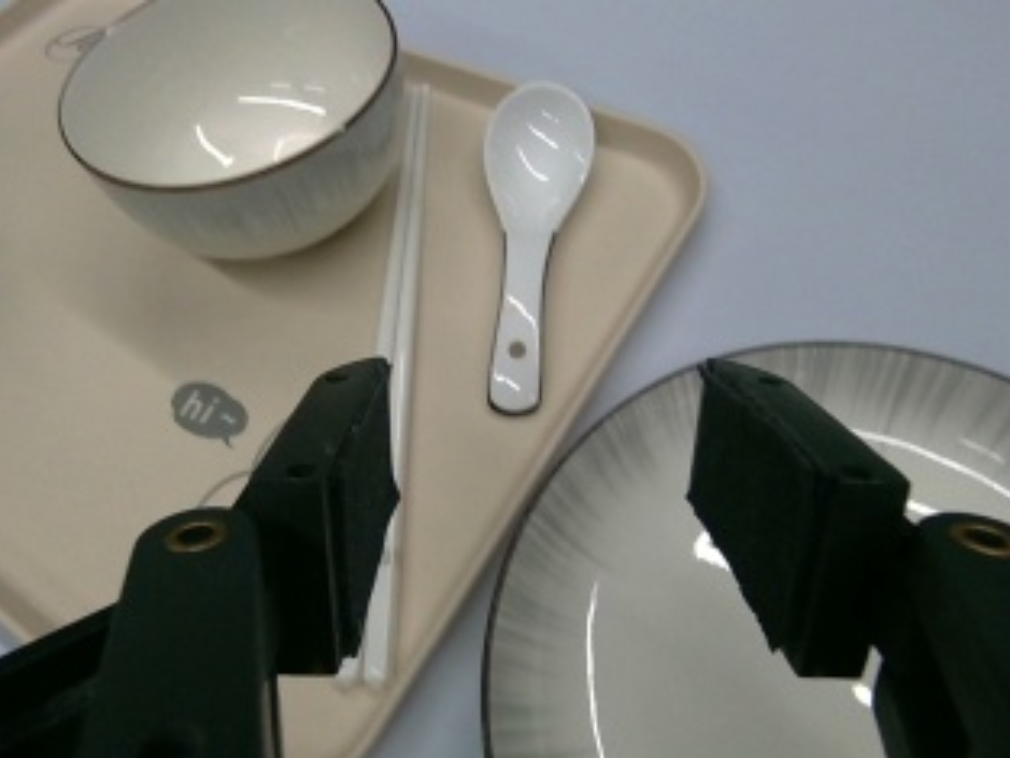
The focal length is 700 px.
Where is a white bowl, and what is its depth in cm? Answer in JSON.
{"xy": [230, 95], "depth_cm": 27.8}
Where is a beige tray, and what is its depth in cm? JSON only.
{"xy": [11, 327], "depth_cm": 27.2}
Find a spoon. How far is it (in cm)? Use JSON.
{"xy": [537, 140], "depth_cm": 26.9}
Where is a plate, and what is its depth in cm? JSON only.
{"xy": [637, 685], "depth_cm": 18.7}
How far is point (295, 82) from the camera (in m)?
0.283
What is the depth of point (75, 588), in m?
0.217
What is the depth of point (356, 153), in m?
0.221
